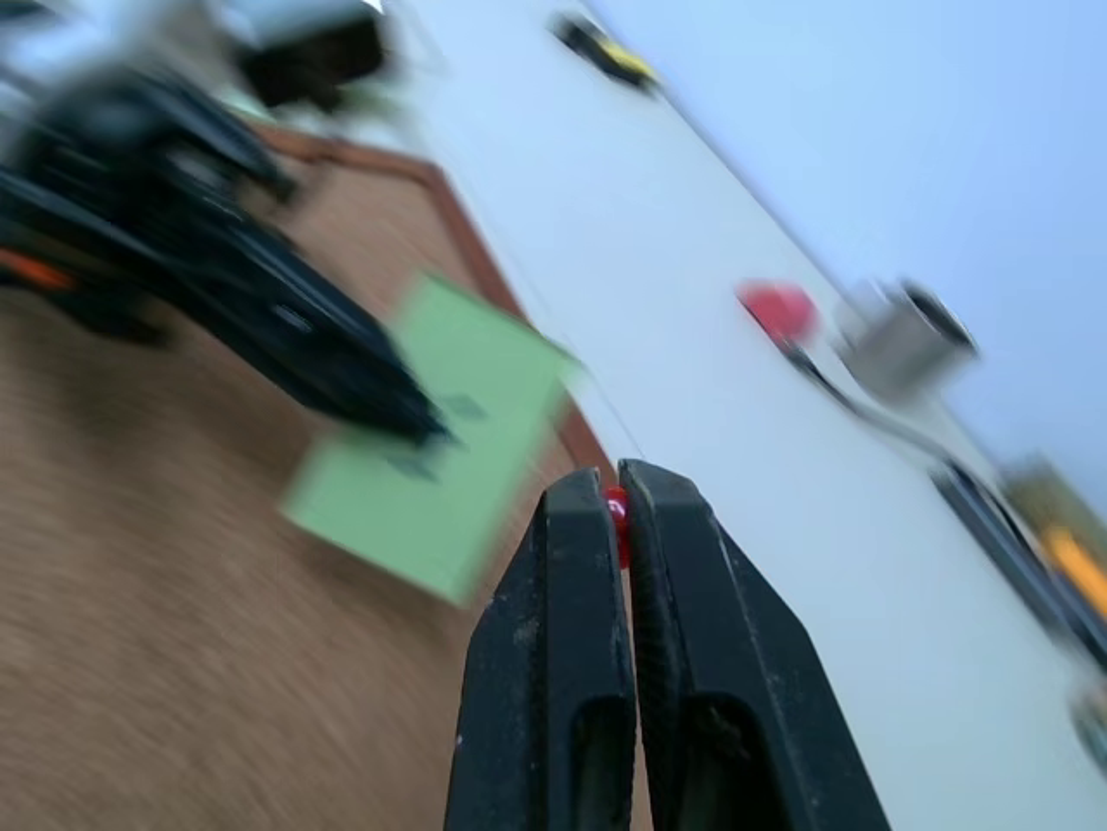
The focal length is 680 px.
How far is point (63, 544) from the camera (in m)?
0.169
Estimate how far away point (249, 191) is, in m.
0.168
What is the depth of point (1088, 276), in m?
0.547
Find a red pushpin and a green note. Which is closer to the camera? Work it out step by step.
Red pushpin: pixel (782, 310), depth ~ 52.0 cm
Green note: pixel (421, 511), depth ~ 16.9 cm
Compare the depths: 16.9 < 52.0
Closer: green note
